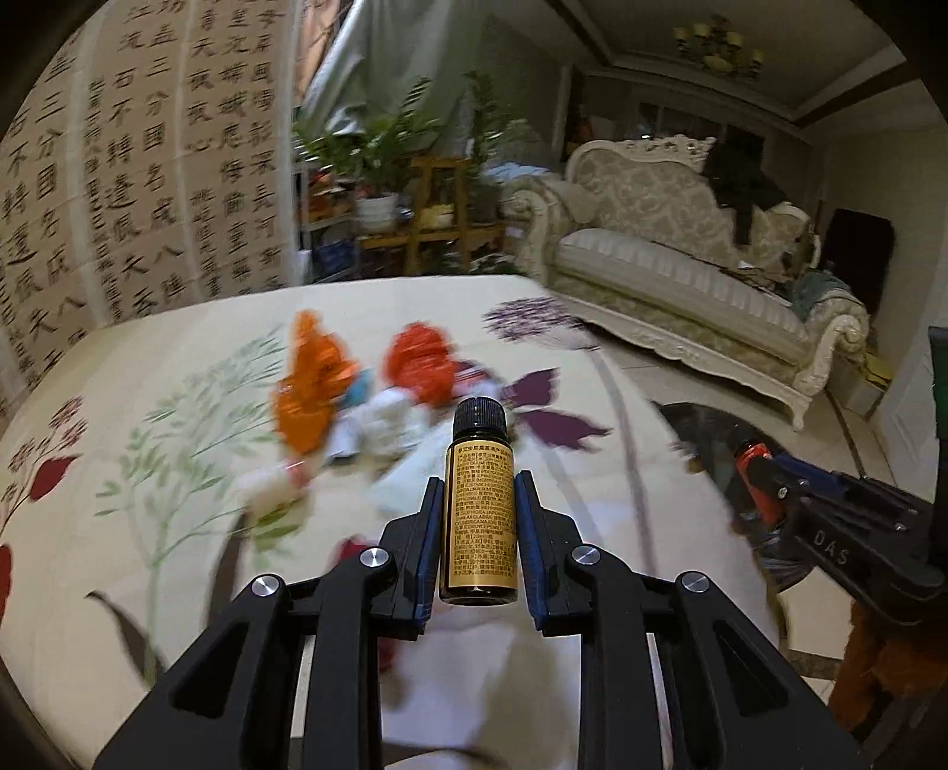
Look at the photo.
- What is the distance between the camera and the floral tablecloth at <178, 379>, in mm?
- Roughly 262 millimetres from the viewpoint.
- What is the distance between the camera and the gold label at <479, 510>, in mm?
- Roughly 103 millimetres from the viewpoint.
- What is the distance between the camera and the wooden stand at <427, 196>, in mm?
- Roughly 1204 millimetres from the viewpoint.
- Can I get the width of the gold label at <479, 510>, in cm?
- Best guess: 2.0 centimetres.
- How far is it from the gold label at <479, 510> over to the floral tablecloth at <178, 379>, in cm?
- About 33.4 centimetres, straight-line.
